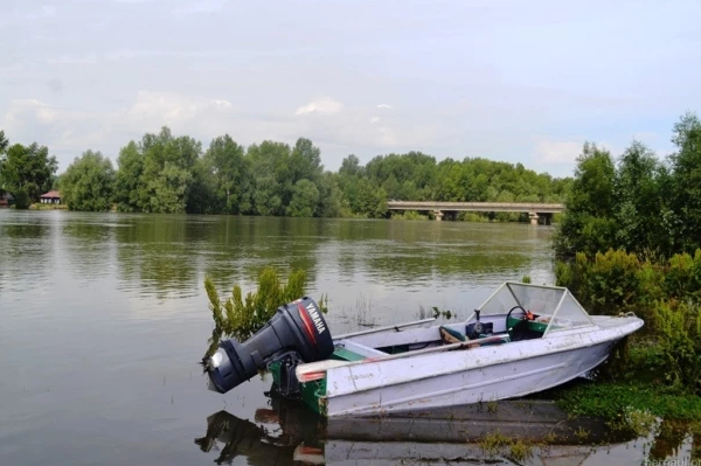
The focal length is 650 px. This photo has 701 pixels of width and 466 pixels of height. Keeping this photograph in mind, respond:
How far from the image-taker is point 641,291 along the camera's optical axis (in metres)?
17.3

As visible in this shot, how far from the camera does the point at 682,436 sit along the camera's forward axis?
8.37 metres

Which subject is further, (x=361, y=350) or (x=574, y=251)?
(x=574, y=251)

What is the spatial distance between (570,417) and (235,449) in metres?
4.67

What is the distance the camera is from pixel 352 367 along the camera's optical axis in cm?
856

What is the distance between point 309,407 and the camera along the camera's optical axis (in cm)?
909

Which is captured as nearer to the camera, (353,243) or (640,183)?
(640,183)

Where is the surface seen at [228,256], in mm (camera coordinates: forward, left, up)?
(32988, 6247, -1197)

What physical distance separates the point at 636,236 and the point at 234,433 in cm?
2550

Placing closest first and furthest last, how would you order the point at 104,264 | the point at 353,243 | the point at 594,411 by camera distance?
the point at 594,411 < the point at 104,264 < the point at 353,243

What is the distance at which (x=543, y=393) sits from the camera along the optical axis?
10279 millimetres

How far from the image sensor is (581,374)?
34.4ft

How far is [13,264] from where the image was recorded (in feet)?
85.8

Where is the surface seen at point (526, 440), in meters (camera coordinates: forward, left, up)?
(8.25, -2.25, -2.66)

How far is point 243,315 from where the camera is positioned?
45.9 ft

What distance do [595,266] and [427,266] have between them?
13.4 m

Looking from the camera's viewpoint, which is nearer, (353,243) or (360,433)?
(360,433)

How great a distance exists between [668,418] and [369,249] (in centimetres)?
3470

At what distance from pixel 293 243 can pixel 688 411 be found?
37583 millimetres

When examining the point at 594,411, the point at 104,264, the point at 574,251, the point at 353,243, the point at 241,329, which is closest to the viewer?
the point at 594,411

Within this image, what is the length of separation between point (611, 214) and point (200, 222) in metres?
50.7

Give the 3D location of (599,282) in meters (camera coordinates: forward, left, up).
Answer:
(17.79, -6.87, -1.35)

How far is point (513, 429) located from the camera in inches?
343
